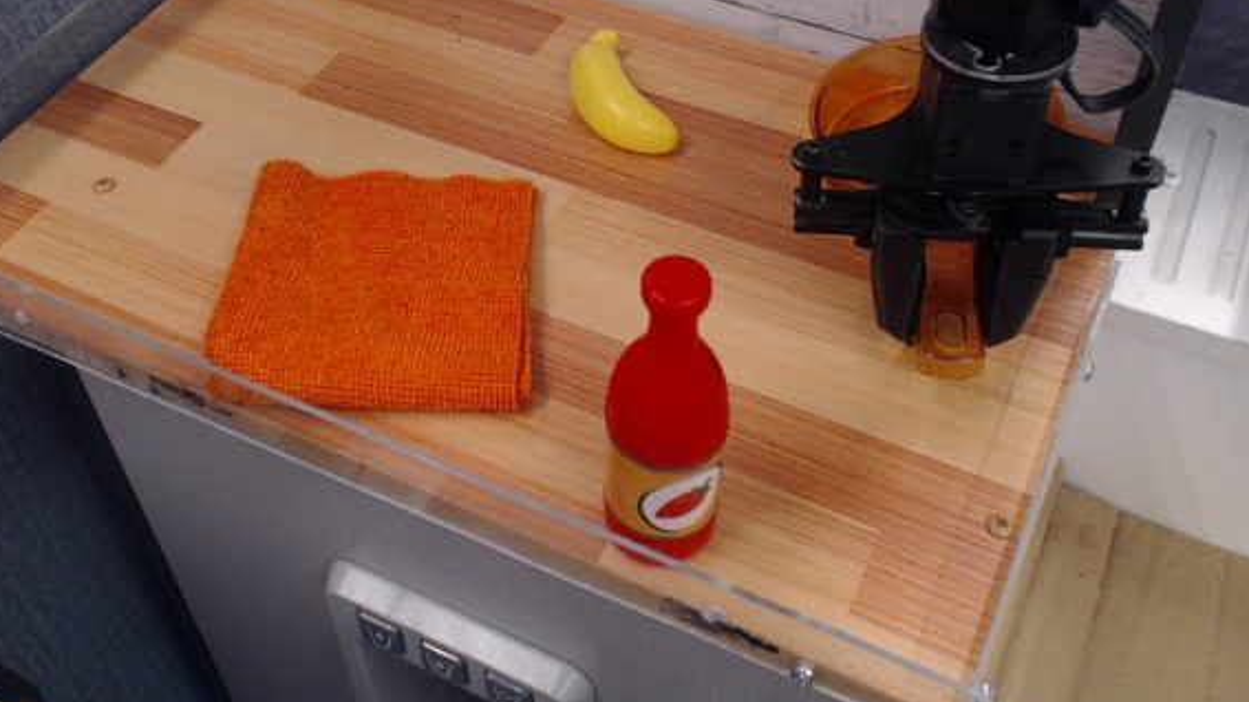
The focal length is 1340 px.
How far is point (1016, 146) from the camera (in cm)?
37.1
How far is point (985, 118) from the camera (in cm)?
36.6
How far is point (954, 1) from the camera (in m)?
0.352
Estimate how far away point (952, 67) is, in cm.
35.2
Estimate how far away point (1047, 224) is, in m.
0.390
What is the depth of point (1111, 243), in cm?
39.8
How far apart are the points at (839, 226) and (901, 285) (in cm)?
2.6
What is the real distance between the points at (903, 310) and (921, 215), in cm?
3.3
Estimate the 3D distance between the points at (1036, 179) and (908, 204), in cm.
3.7
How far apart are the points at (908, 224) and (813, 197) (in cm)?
2.9
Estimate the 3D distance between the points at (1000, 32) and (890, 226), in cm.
7.1
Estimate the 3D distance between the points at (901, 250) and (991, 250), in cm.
4.5
